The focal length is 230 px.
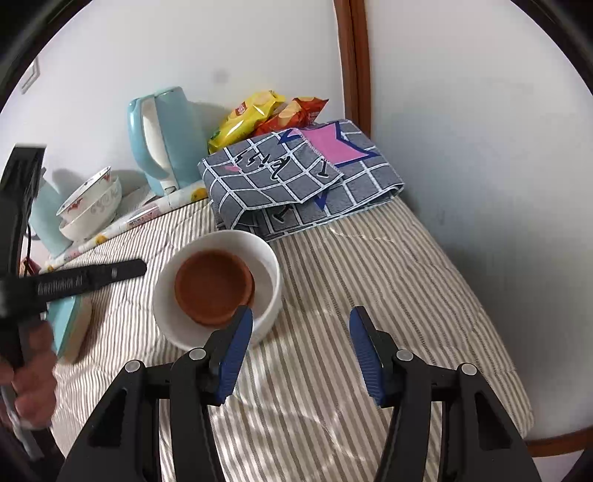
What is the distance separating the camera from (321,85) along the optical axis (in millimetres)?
447

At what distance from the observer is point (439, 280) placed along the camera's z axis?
0.222 metres

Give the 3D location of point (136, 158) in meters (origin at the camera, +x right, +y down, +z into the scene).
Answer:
(-0.253, -0.146, 0.263)

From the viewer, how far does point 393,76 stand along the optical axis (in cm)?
33.1

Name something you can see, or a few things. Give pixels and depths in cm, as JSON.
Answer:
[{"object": "white bowl", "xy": [267, 267], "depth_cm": 20.0}, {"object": "brown dish", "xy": [215, 293], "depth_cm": 19.0}]

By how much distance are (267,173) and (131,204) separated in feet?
1.193

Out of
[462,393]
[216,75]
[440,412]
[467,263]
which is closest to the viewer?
[462,393]

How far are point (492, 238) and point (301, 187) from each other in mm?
306

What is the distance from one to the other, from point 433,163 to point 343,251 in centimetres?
26.8

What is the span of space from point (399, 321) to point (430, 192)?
309mm

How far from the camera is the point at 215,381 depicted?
0.066 metres

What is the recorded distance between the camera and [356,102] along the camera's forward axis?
46.6 cm

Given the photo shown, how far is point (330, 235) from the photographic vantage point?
0.282 m

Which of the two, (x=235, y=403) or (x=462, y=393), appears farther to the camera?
(x=235, y=403)

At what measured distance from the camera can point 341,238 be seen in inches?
10.85

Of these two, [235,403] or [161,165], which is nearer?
[235,403]

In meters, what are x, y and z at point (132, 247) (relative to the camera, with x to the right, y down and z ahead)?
(-0.290, -0.009, 0.316)

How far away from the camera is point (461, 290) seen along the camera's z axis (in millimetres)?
209
